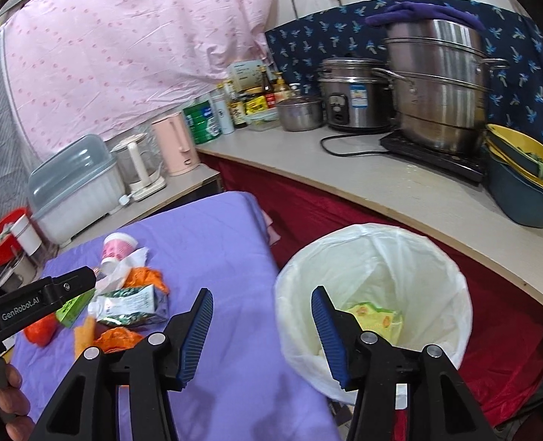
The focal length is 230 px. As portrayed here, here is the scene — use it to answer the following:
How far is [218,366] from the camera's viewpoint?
0.232 meters

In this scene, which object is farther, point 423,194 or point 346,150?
point 346,150

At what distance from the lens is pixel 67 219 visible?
58.5 cm

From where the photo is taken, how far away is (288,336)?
22.5 centimetres

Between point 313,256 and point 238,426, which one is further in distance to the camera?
point 313,256

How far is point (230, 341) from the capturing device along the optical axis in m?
0.261

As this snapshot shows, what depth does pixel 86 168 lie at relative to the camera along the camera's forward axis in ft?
2.047

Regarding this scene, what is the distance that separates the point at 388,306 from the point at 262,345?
27.2cm

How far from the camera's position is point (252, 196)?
63.1cm

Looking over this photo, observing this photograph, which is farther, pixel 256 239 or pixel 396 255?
pixel 256 239

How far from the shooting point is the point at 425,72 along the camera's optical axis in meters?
0.332

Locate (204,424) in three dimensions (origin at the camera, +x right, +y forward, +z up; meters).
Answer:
(-0.071, 0.170, -0.219)

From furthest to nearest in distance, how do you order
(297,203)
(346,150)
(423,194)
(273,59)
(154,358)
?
(273,59) → (297,203) → (346,150) → (423,194) → (154,358)

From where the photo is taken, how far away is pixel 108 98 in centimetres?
69.2

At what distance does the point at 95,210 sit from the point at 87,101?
18.65 inches

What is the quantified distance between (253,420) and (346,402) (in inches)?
3.88

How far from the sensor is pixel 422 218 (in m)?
0.320

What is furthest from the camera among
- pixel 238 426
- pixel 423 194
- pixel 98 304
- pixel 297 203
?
pixel 297 203

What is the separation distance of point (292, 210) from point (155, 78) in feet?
2.715

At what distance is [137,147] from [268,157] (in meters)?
0.455

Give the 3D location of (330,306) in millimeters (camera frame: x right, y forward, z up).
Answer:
(27, 96, -38)

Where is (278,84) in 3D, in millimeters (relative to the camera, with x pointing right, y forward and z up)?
(38, 1003, 669)

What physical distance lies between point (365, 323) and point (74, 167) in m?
0.982
